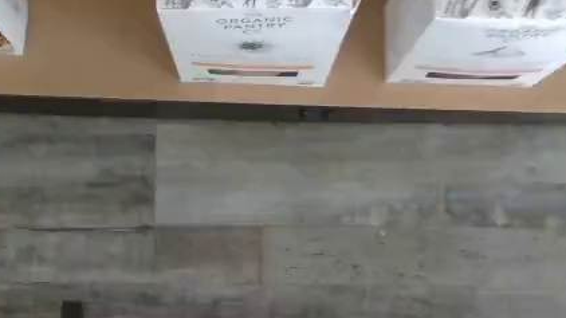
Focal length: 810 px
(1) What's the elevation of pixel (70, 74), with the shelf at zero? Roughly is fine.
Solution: 0 inches
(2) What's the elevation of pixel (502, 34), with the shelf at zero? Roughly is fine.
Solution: 6 inches
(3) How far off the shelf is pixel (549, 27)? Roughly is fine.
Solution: 7 inches
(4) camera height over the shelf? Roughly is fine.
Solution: 26 inches
